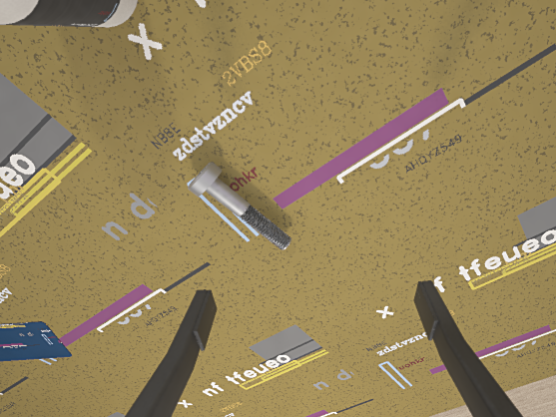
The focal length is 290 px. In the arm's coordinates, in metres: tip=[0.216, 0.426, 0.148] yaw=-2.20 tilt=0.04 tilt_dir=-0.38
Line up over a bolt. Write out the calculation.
Bolt: at (237, 205)
Where the gripper would land: (313, 202)
Error right in the picture: about -0.050 m
Error up in the picture: about 0.009 m
Picture right, in the arm's axes = (cos(yaw), sin(yaw)) = (cos(-2.20), sin(-2.20)) = (-0.589, -0.808)
Picture up, in the arm's axes = (-sin(yaw), cos(yaw)) = (0.808, -0.589)
Move = error right * picture right + error up * picture up = -0.050 * (-0.589, -0.808) + 0.009 * (0.808, -0.589) = (0.037, 0.035) m
Goal = tip + move = (0.216, 0.426) + (0.037, 0.035) = (0.253, 0.461) m
Length of the move = sqrt(0.037^2 + 0.035^2) = 0.051 m
Lined up already (within 0.02 m)? 0.051 >= 0.02, so no
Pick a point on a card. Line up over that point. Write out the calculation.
Card: at (30, 342)
Where the gripper would land: (313, 202)
Error right in the picture: about -0.277 m
Error up in the picture: about -0.147 m
Picture right, in the arm's axes = (cos(yaw), sin(yaw)) = (cos(-2.20), sin(-2.20)) = (-0.589, -0.808)
Picture up, in the arm's axes = (-sin(yaw), cos(yaw)) = (0.808, -0.589)
Move = error right * picture right + error up * picture up = -0.277 * (-0.589, -0.808) + (-0.147) * (0.808, -0.589) = (0.044, 0.310) m
Goal = tip + move = (0.216, 0.426) + (0.044, 0.310) = (0.260, 0.736) m
Length of the move = sqrt(0.044^2 + 0.310^2) = 0.313 m
Lined up already (within 0.02 m)? 0.313 >= 0.02, so no
